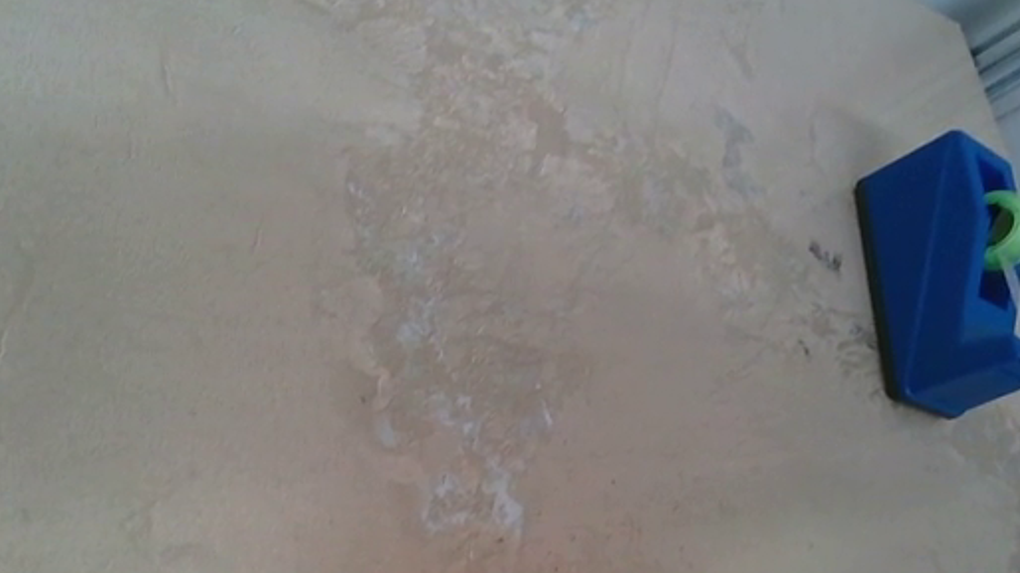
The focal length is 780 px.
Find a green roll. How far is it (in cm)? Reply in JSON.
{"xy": [1015, 221], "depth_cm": 42.5}
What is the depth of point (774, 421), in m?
0.379
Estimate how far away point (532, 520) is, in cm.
28.6
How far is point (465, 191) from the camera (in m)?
0.319
